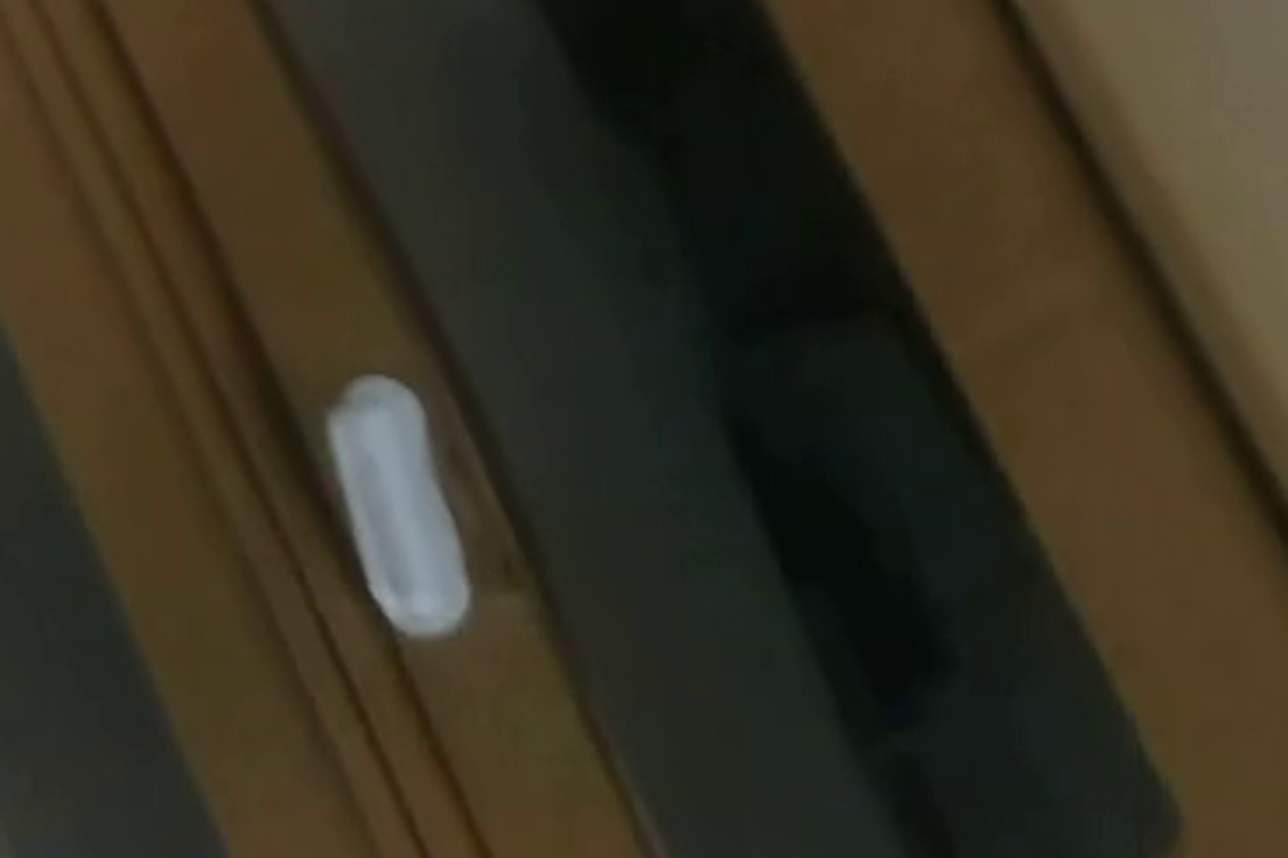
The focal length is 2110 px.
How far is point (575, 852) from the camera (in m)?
0.315
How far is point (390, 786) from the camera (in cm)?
33.0
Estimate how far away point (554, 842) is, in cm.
31.6
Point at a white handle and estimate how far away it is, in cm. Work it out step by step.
Position in the image: (379, 429)
Edges: (362, 379), (434, 635)
Span in pixels = √((434 − 362)² + (635 − 379)²) = 266 px
Actual span ≈ 4.2 cm
Depth = focal length × actual span ÷ span in pixels = 2110 × 4.2 ÷ 266 = 33.3 cm
